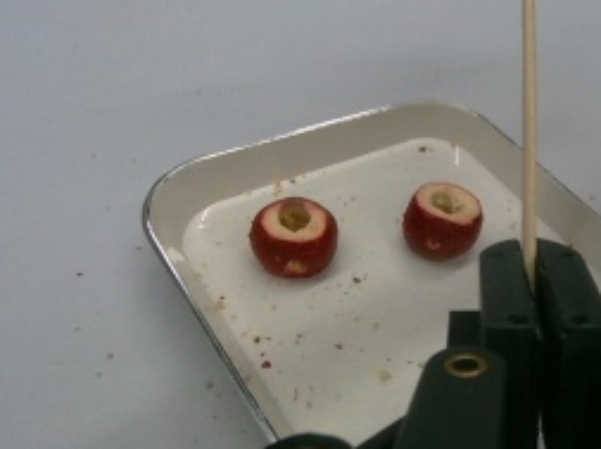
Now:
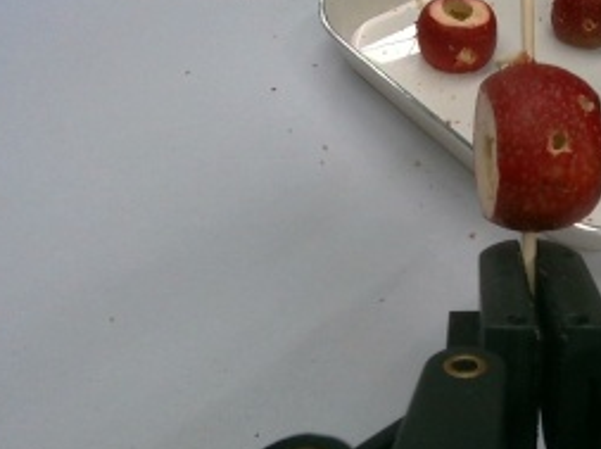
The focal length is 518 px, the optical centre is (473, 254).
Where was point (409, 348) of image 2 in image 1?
out of view
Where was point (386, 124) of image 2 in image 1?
[191, 331]
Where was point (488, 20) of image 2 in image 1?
[324, 231]
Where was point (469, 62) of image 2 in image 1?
[299, 271]
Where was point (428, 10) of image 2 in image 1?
[261, 217]
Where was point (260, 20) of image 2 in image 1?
[99, 187]
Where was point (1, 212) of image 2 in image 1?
out of view
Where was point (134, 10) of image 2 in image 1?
out of view
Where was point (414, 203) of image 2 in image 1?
[188, 437]
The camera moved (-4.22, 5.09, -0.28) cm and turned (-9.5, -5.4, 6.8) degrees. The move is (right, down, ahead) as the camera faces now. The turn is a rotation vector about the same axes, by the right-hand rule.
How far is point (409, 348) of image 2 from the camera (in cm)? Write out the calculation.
Match in image 1: out of view, so can't triangulate
Estimated depth ≈ 13.5 cm
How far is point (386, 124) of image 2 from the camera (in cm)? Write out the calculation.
Match in image 1: (191, 331)
Lens distortion: small
Without the rotation = (191, 331) rotated by (9.5, 5.4, -6.8) degrees = (260, 271)
Parallax in y = 271 - 124 = 147 px
Pixels from centre = 271 - 254 = 17 px
Depth = (focal length * move down - pixels from centre * move ahead) / parallax = (518 * 5.09 - 17 * (-0.28)) / 147 = (2636.62 - (-4.76)) / 147 = 2641.38 / 147 = 18.0 cm
